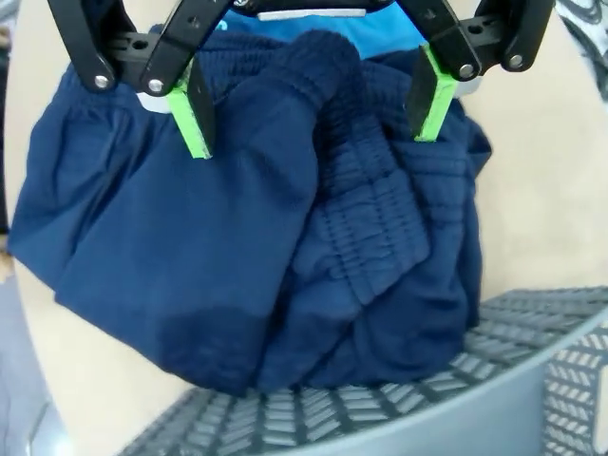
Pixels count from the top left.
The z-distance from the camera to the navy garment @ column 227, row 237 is 13.7 cm.
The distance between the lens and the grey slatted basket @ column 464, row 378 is 11.5 cm.
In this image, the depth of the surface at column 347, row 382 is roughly 14.6 cm.
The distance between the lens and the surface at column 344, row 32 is 21.2 cm.
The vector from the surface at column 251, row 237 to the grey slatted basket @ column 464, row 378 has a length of 10.1 cm.
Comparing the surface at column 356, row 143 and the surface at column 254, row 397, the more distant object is the surface at column 254, row 397.
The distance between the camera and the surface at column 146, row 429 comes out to 13.3 cm.
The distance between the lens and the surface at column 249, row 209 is 13.4 cm.
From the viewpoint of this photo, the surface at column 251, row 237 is 13.4 cm away.
